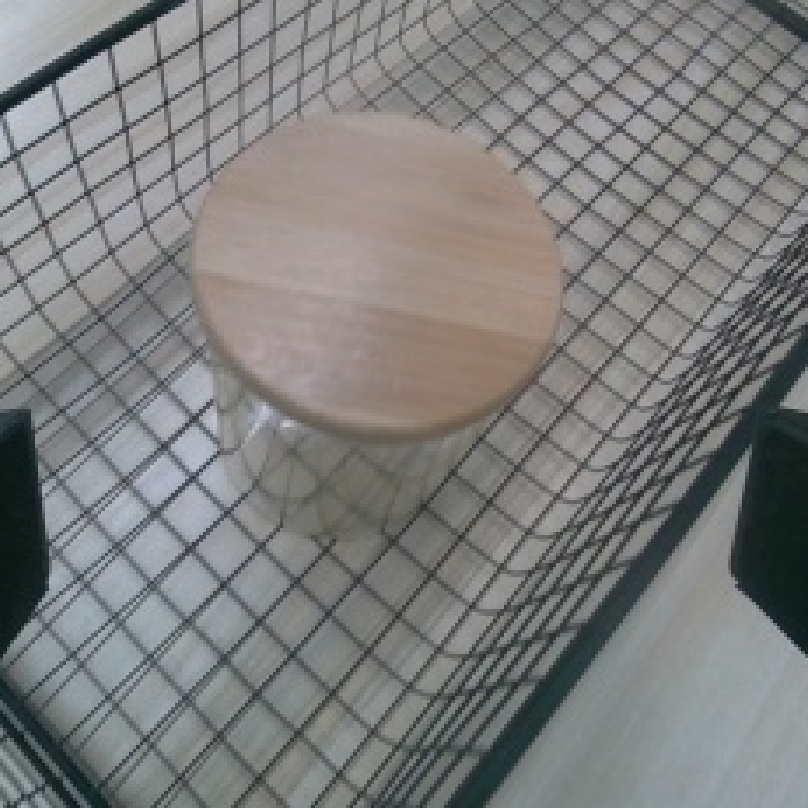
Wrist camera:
How wide is the round wooden disc where the fingers would close on it? Report lengths in cm. Use a full sentence.
=> The round wooden disc is approximately 6.6 cm in width.
Hey, which is nearer the camera, the basket or the round wooden disc? Use a full sentence.
=> Out of the basket and the round wooden disc, closest to the camera is the round wooden disc.
